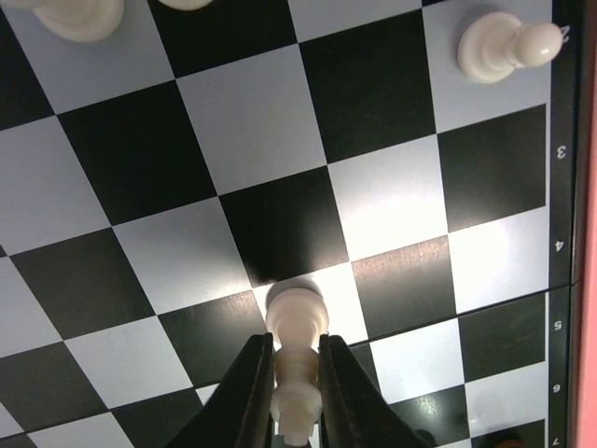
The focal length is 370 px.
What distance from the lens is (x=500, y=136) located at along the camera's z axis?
0.336 feet

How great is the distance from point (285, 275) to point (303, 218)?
0.019 metres

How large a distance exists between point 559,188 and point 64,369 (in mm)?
168

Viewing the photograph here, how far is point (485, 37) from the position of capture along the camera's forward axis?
0.087m

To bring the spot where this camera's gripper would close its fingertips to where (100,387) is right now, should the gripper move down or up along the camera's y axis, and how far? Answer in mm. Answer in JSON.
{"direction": "down", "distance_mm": 21}

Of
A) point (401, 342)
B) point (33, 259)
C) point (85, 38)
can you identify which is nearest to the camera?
point (85, 38)

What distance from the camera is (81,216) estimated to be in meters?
0.101

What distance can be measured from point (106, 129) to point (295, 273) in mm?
65

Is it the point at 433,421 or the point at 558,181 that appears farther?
the point at 433,421

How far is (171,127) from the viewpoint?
3.69 inches

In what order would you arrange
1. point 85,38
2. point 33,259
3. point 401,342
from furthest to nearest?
point 401,342, point 33,259, point 85,38

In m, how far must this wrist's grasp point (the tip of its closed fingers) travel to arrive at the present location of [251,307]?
0.027

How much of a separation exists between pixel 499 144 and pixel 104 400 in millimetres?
152

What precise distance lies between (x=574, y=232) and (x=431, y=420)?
0.286 feet

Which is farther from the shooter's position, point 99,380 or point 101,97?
point 99,380

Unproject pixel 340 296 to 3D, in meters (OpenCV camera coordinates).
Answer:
(0.015, 0.023, 0.117)

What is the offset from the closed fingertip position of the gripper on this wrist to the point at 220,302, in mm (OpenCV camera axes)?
(-24, -10, 19)

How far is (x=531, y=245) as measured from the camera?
11.7 cm

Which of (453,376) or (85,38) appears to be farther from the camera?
(453,376)

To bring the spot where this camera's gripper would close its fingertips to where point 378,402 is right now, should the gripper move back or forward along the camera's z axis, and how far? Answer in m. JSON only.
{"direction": "back", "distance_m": 0.036}

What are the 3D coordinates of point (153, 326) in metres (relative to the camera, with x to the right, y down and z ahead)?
(-0.045, 0.032, 0.116)

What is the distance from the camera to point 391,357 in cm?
12.9

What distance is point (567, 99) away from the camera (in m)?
0.100

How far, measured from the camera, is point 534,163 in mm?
106

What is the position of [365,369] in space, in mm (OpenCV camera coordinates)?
(25, 51, 130)

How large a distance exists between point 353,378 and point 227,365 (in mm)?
69

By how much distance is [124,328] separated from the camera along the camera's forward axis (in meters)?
0.115
